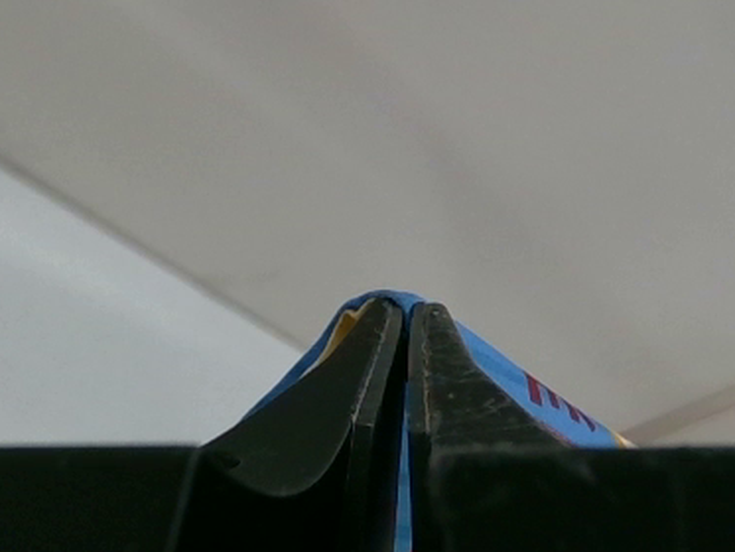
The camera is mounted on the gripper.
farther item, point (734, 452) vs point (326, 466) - Point (326, 466)
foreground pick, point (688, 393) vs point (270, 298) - Point (270, 298)
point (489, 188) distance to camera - 635 mm
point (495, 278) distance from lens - 733 mm
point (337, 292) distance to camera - 747 mm
